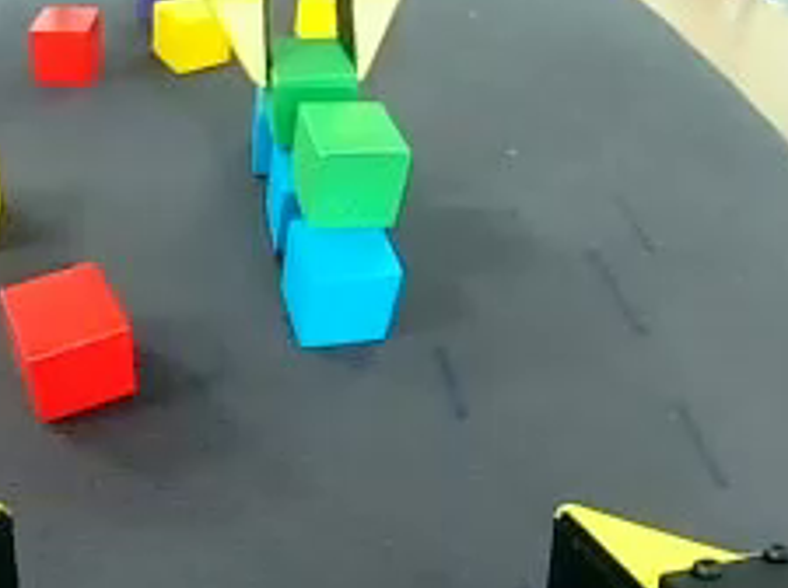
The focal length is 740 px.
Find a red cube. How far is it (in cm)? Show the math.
Pixel: (64, 316)
Edges: (49, 273), (94, 406)
Apparent size = sqrt((94 - 49)^2 + (406 - 273)^2) = 140 px
True size: about 4.0 cm
Depth = focal length * true size / apparent size = 740 * 4.0 / 140 = 21.1 cm
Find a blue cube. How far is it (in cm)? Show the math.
Pixel: (337, 281)
Edges: (335, 343), (345, 232)
Apparent size = sqrt((345 - 335)^2 + (343 - 232)^2) = 111 px
True size: about 3.6 cm
Depth = focal length * true size / apparent size = 740 * 3.6 / 111 = 24.0 cm
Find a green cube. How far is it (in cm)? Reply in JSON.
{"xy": [351, 159], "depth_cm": 21.9}
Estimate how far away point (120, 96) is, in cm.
34.5
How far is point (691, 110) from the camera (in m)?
0.418
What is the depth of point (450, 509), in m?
0.197
